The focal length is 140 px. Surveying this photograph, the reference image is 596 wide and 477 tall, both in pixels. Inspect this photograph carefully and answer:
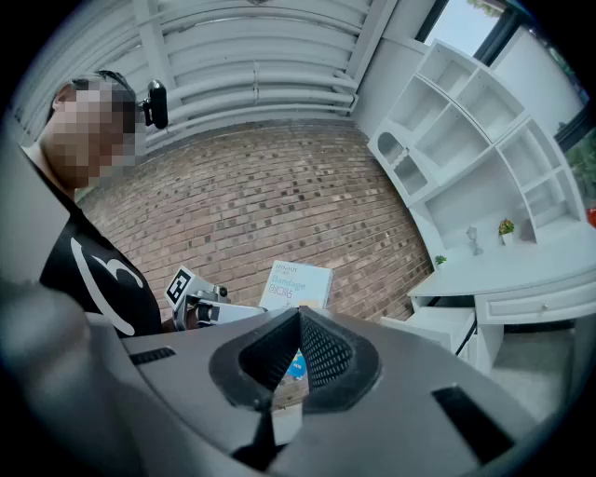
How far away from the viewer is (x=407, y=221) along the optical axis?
3.331 feet

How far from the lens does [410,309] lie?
78.0cm

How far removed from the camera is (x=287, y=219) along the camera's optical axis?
83.5 centimetres

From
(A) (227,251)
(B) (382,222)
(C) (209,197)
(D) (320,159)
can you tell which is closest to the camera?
(A) (227,251)

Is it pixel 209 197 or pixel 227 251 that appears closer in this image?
pixel 227 251

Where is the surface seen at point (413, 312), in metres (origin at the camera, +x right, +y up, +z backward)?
(0.826, -0.546, -0.776)

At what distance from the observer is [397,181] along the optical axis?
901 mm

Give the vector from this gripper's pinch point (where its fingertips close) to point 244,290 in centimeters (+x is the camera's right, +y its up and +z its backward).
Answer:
(-27.5, -22.1, -56.5)

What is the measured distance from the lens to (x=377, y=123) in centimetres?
114.3

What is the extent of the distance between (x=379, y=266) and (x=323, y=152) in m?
1.001

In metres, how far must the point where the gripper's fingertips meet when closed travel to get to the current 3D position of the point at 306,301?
0.064

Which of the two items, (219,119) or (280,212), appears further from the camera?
(219,119)

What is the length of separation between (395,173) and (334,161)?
49.0 cm

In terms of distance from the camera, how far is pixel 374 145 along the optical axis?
3.184ft

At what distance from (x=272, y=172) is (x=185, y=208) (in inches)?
24.53

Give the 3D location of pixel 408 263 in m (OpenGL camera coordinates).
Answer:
(0.815, -0.197, -0.891)

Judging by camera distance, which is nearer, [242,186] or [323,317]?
[323,317]

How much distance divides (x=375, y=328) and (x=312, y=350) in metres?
0.046

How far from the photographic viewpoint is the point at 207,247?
702mm

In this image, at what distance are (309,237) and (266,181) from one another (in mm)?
474

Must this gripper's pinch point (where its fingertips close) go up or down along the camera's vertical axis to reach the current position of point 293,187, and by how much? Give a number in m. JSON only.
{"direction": "up", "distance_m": 0.383}

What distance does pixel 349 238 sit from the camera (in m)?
0.865

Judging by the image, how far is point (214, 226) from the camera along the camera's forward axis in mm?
744

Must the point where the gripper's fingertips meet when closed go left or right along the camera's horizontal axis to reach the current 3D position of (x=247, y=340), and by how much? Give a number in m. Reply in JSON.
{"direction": "left", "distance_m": 0.018}

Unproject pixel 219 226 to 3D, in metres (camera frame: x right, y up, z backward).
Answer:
(-0.462, 0.058, -0.749)

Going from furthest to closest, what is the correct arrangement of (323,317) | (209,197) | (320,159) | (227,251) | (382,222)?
(320,159), (382,222), (209,197), (227,251), (323,317)

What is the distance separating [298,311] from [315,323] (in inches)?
0.84
